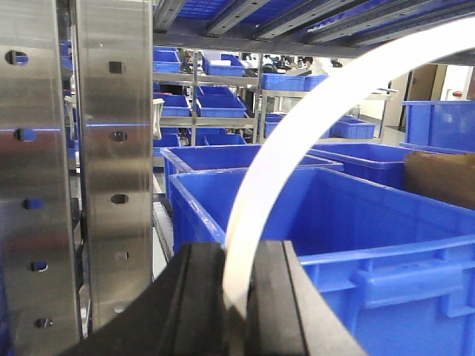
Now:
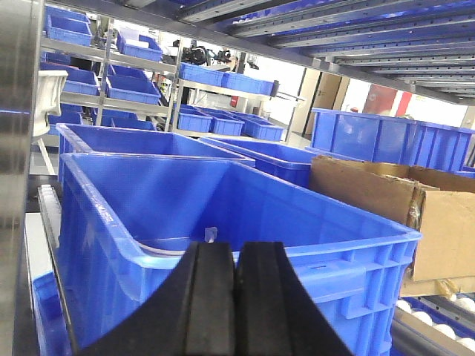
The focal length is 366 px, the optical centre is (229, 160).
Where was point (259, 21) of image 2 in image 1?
[333, 26]
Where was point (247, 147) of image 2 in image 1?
[334, 150]
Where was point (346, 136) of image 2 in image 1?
[447, 126]
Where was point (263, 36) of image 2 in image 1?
[340, 39]
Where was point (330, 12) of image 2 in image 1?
[406, 6]
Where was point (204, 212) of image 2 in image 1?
[297, 218]
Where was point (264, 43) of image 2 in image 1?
[341, 45]
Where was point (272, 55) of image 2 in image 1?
[351, 55]
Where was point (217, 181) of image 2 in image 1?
[306, 188]
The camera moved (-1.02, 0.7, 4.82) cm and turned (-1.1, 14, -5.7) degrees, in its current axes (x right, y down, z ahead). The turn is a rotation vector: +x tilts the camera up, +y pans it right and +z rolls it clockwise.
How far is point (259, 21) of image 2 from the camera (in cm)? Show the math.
In image 1: (333, 26)
Lens distortion: small
Without the rotation = (333, 26) rotated by (1.1, -14, 5.7) degrees = (254, 30)
Disparity in y = 30 - 21 = 9 px, too small to triangulate
Depth by eye ~ 96.8 cm
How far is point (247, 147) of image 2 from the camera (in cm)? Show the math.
In image 1: (334, 150)
Lens distortion: small
Without the rotation = (334, 150) rotated by (1.1, -14, 5.7) degrees = (243, 149)
Disparity in x = 243 - 247 = -4 px, too small to triangulate
Depth by eye ~ 131.5 cm
